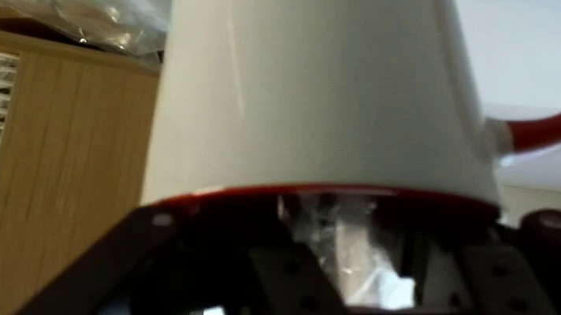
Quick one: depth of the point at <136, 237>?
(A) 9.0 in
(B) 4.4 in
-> (B)
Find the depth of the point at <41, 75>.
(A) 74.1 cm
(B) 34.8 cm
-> (B)
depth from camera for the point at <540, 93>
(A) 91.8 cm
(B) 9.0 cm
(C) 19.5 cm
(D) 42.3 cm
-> (D)
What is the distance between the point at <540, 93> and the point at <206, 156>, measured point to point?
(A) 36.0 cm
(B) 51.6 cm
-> (A)
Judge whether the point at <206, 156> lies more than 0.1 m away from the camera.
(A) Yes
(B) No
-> (A)
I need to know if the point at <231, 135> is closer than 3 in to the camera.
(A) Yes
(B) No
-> (B)
